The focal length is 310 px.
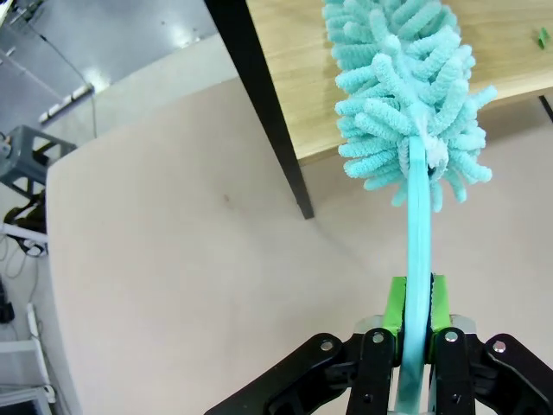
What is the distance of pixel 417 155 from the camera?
5.36 inches

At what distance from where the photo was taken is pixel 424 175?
5.24 inches

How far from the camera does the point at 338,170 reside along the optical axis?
360 mm

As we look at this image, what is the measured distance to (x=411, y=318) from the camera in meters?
0.115

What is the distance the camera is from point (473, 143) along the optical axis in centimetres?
15.1

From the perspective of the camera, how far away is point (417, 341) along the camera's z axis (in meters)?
0.112

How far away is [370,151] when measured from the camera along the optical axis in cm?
15.9

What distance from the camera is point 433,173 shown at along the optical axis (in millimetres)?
147

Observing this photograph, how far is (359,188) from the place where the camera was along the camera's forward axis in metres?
0.357
